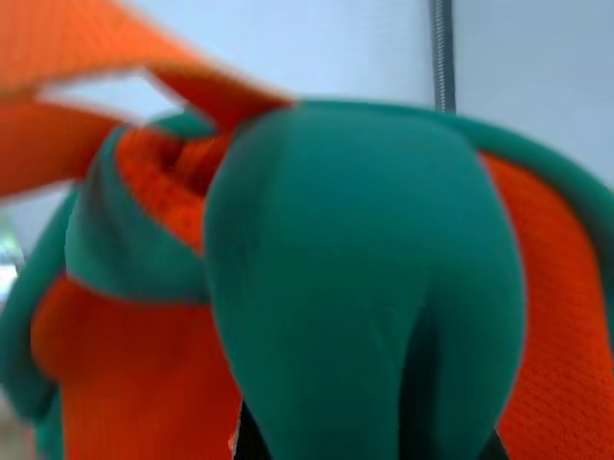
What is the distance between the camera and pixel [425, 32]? 74.6 centimetres
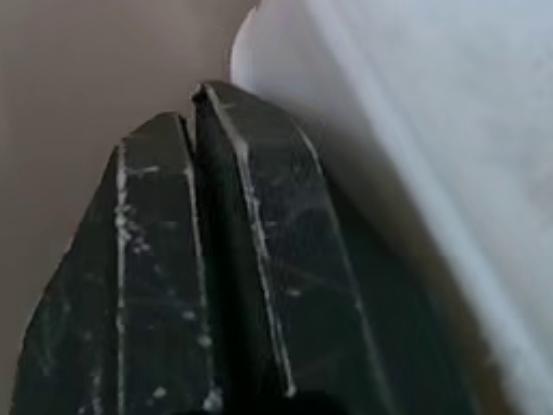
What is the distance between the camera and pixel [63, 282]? 6.6 centimetres
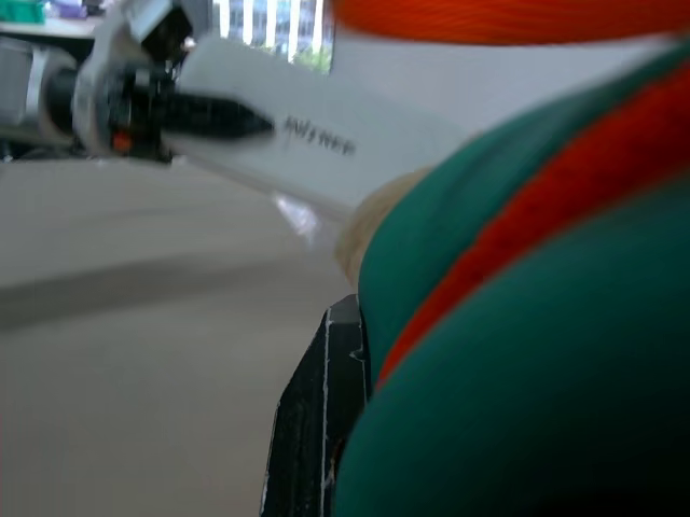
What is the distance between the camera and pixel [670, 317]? 5.1 centimetres
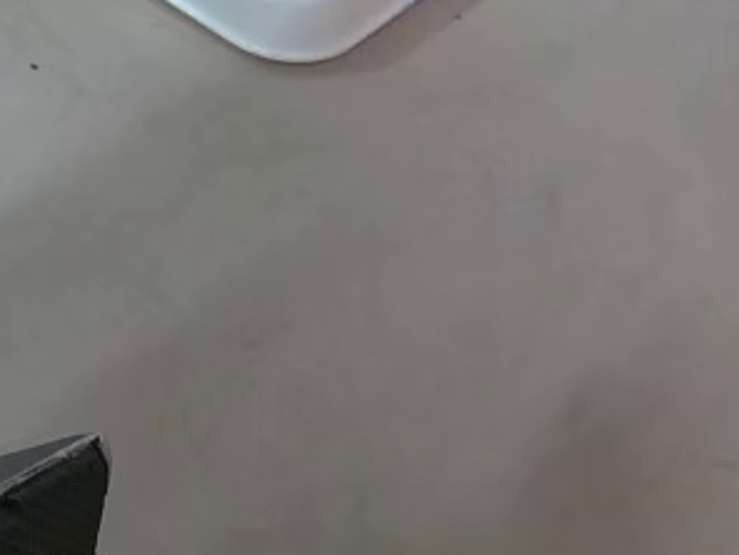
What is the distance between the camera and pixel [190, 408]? 14.8 centimetres
